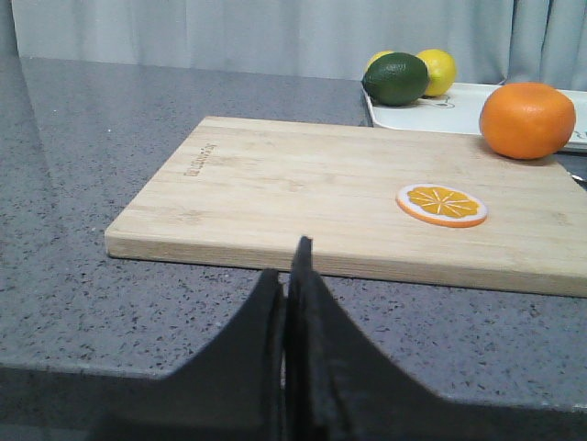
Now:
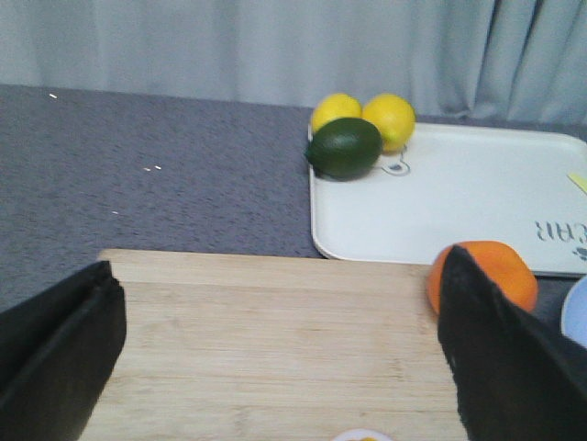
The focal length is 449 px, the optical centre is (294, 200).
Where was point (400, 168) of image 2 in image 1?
[446, 105]
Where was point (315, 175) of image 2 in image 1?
[371, 105]
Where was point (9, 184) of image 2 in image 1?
[122, 99]
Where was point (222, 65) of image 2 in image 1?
[287, 44]
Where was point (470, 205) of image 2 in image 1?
hidden
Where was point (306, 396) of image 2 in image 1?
[381, 174]
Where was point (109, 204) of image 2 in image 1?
[203, 110]
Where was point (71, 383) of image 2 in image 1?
on the gripper
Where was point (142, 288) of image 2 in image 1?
[239, 130]
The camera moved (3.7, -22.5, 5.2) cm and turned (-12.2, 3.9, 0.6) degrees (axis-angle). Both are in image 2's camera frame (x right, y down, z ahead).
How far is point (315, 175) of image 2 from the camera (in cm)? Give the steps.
In image 1: (371, 105)
Lens distortion: small
With the camera's turn undone = (371, 105) rotated by (12.2, -3.9, -0.6) degrees = (343, -1)
Disparity in y = -1 - 175 = -176 px
Pixels from centre = -1 - 200 = -201 px
Depth = (focal length * move down - pixels from centre * move ahead) / disparity = (449 * (-22.5) - (-201) * 5.2) / (-176) = (-10102.5 - (-1045.2)) / (-176) = -9057.3 / (-176) = 51.5 cm
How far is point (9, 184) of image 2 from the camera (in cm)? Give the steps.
In image 1: (122, 99)
Lens distortion: small
With the camera's turn undone = (122, 99) rotated by (12.2, -3.9, -0.6) degrees = (69, -11)
Disparity in y = -11 - 184 = -195 px
Pixels from centre = -11 - 200 = -211 px
Depth = (focal length * move down - pixels from centre * move ahead) / disparity = (449 * (-22.5) - (-211) * 5.2) / (-195) = (-10102.5 - (-1097.2)) / (-195) = -9005.3 / (-195) = 46.2 cm
